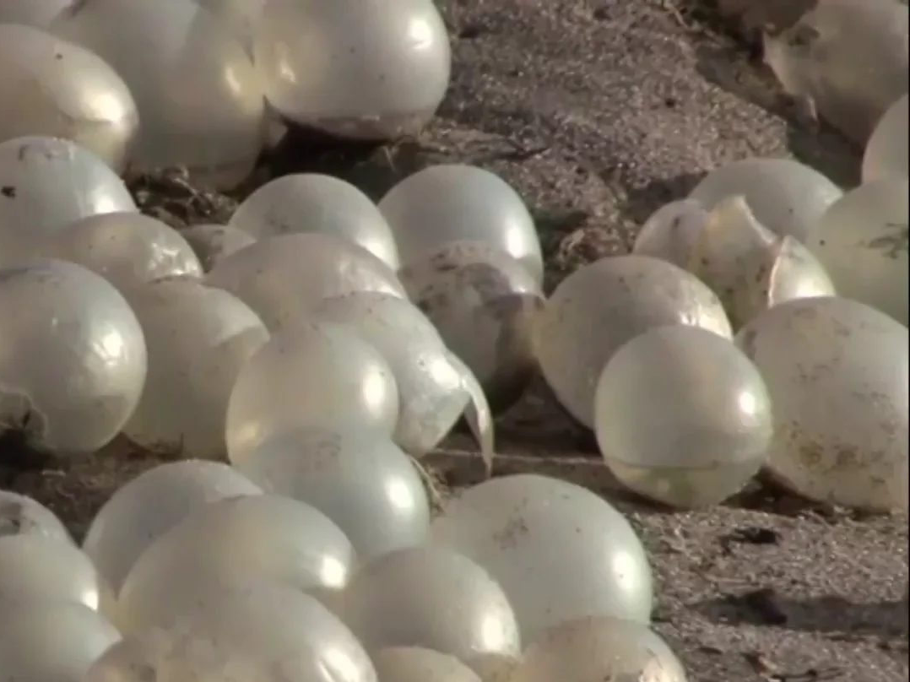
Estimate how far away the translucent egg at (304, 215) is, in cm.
366.9
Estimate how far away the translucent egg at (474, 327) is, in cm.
365.0
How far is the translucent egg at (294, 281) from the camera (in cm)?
359.6
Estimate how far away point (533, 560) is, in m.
3.435
